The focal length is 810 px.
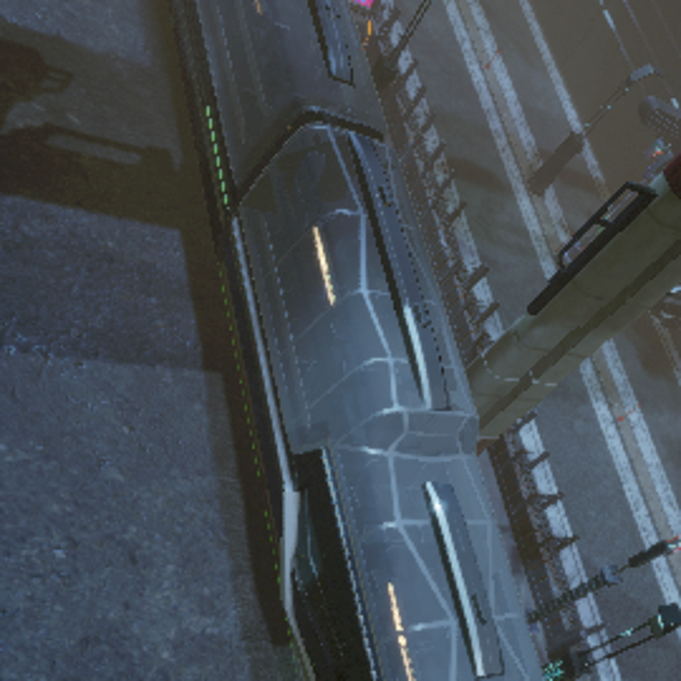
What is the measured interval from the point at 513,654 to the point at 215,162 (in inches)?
527

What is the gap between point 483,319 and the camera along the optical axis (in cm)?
2338

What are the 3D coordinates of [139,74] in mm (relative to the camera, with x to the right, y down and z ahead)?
(-5176, -6951, 25107)

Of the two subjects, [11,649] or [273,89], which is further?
[273,89]

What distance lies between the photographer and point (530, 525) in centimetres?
1923

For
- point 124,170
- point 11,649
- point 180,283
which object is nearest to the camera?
point 11,649

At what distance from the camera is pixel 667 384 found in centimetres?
2703

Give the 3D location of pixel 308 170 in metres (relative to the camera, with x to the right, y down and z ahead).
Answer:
(-0.48, -3.30, 17.72)

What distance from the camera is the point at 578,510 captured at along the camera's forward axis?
21304 mm

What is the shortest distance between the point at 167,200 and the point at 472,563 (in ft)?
45.2

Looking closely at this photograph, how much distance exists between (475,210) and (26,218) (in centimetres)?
1346

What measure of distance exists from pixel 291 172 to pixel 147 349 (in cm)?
513

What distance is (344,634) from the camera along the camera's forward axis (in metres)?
13.1

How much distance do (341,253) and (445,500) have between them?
6642 mm

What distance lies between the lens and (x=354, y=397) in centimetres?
1547

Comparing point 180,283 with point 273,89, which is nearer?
point 273,89

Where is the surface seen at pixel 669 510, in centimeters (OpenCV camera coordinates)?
(1015, 521, 2314)

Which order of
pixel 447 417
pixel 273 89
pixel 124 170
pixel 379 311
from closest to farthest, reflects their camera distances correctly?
pixel 379 311 < pixel 447 417 < pixel 273 89 < pixel 124 170

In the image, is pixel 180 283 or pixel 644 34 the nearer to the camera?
pixel 180 283

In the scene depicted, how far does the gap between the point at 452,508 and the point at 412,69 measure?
1909 centimetres

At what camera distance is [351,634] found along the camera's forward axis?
12.9 meters

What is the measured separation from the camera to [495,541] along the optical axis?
63.4 ft

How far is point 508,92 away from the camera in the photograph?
33.2 metres
